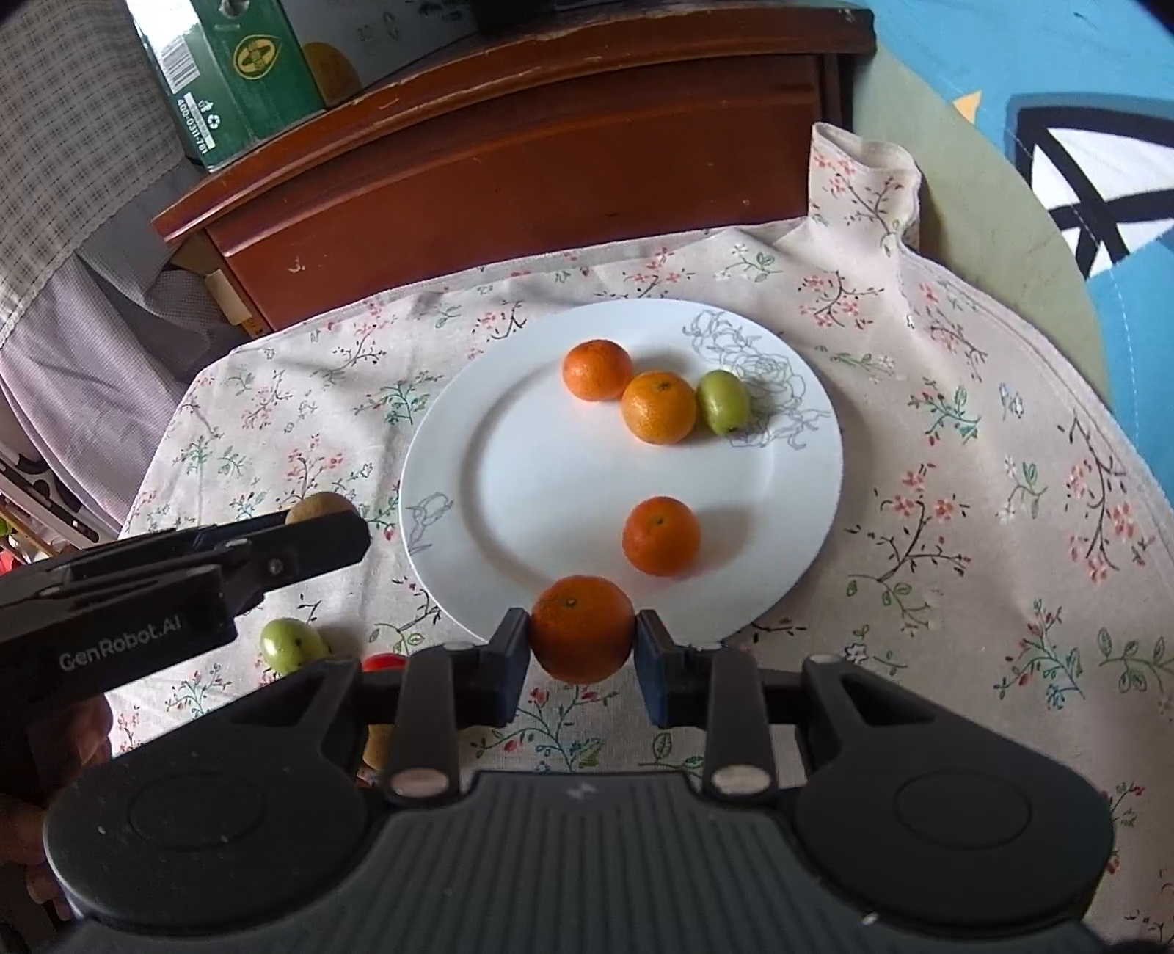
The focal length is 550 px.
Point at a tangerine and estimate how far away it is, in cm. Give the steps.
Pixel: (580, 621)
Opposite edges: (582, 575), (582, 683)
Apparent span = 683 - 575 = 108 px
True span ≈ 2.8 cm
Depth = focal length * true span / apparent span = 550 * 2.8 / 108 = 14.3 cm
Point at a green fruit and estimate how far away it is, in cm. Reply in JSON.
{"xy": [723, 402], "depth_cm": 23.0}
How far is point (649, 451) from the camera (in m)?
0.248
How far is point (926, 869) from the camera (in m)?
0.037
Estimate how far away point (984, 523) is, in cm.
18.9
